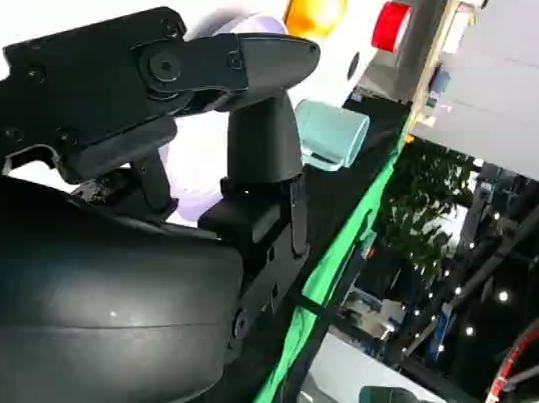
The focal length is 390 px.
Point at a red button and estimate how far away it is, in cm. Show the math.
Location: (391, 26)
Endpoints: (382, 49), (399, 2)
Size in pixels = √((399 − 382)² + (49 − 2)²) = 50 px
True size ≈ 9.4 cm
Depth = focal length × true size ÷ size in pixels = 390 × 9.4 ÷ 50 = 73.3 cm
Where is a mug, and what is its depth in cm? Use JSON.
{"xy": [335, 134], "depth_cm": 53.2}
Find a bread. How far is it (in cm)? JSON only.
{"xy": [318, 3], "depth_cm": 39.4}
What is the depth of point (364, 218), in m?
1.21
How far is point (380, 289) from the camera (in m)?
3.31
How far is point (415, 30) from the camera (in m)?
2.22
